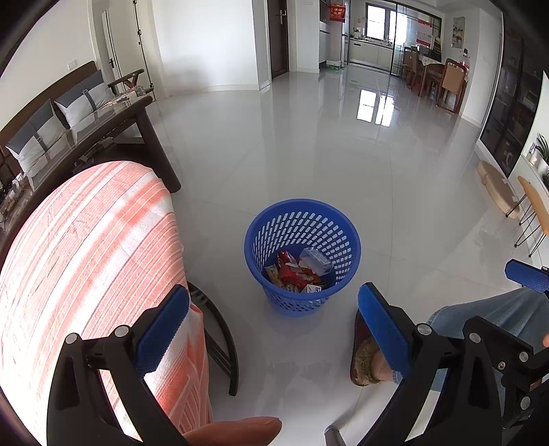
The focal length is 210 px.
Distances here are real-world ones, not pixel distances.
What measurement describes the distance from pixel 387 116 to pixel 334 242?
5.688ft

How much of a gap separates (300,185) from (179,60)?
8.292ft

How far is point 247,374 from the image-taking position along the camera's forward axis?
479 millimetres

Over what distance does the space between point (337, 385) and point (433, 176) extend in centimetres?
122.5

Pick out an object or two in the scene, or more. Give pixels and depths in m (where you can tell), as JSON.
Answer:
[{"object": "blue perforated waste basket", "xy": [301, 220], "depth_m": 0.558}, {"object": "clear plastic box", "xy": [316, 260]}, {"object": "orange striped cloth", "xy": [89, 257]}, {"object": "wooden sofa", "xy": [87, 71]}]

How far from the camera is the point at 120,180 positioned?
0.282 meters

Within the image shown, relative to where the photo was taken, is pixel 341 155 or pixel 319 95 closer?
pixel 341 155

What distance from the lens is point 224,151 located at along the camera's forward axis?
3.752ft

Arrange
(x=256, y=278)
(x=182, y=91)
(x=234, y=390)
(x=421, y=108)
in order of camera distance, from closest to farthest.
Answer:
(x=256, y=278), (x=234, y=390), (x=421, y=108), (x=182, y=91)

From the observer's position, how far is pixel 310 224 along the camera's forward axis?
0.560 m

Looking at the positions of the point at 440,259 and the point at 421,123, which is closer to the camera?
the point at 440,259

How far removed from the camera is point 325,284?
1.840 feet

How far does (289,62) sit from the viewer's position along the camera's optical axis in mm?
2606

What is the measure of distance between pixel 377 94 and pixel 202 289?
110.19 inches

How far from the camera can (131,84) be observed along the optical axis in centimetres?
128.1

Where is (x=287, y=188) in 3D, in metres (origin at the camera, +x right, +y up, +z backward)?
(0.060, 0.182, -0.917)

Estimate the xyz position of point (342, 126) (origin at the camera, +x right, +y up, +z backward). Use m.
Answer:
(0.496, 0.739, -1.325)

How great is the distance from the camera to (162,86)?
2136 mm
